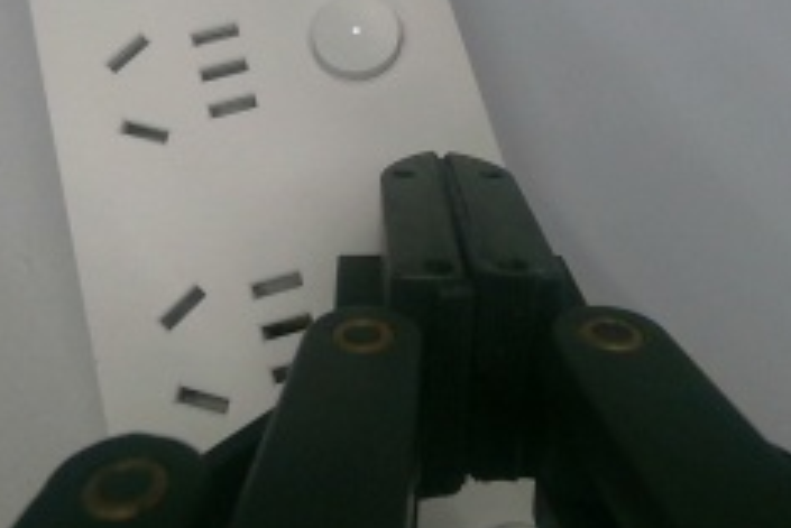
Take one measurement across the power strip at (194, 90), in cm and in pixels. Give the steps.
Physical size ≈ 6.5 cm
Endpoints: (50, 117), (461, 41)
Size in pixels = √((461 - 50)² + (117 - 41)²) = 418 px
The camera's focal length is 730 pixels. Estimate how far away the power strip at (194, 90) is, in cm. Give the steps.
Distance from the camera = focal length × physical size / size in pixels = 730 × 6.5 / 418 = 11.4 cm
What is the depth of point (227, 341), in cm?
10.5
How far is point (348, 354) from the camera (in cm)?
6.7
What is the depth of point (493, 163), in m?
0.101
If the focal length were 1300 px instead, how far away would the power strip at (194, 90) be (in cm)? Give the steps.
Distance from the camera = focal length × physical size / size in pixels = 1300 × 6.5 / 418 = 20.2 cm
